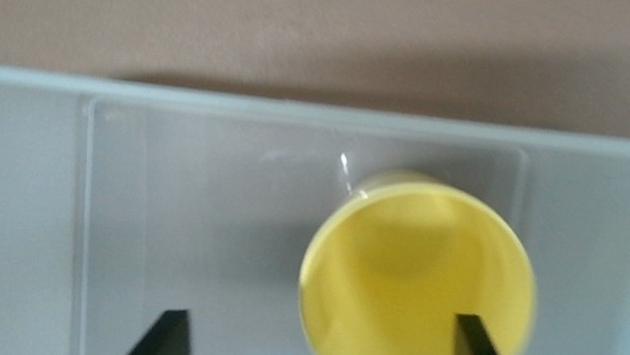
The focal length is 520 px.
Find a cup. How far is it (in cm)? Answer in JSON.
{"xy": [415, 287], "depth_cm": 24.8}
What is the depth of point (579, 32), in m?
0.240
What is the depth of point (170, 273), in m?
0.260
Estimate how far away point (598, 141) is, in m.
0.243
